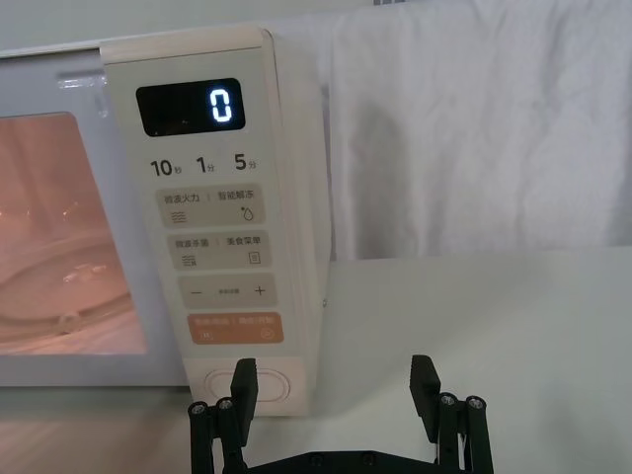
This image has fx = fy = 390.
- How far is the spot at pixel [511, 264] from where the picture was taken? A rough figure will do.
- roughly 47cm
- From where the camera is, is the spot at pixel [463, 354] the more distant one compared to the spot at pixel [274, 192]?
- yes
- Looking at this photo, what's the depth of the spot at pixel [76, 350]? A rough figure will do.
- roughly 31cm
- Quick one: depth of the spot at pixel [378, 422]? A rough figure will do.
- roughly 28cm
